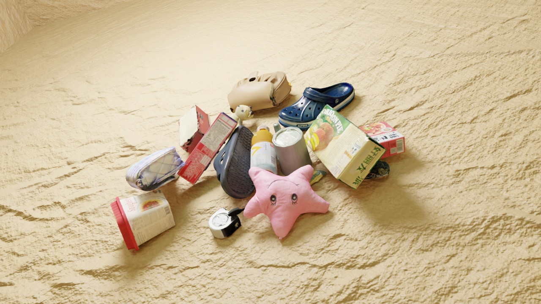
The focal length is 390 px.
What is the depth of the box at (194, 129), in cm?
119.0
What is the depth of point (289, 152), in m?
0.959
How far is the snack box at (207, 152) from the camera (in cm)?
105.7
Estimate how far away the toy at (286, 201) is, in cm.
88.0
